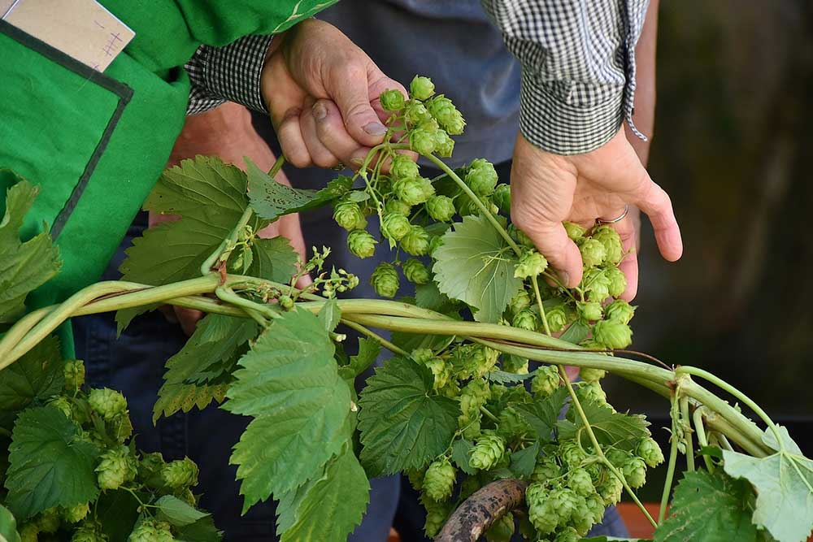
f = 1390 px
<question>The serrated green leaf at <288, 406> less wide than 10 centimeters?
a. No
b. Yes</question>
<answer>b</answer>
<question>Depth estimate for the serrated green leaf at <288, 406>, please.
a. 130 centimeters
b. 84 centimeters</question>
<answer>b</answer>
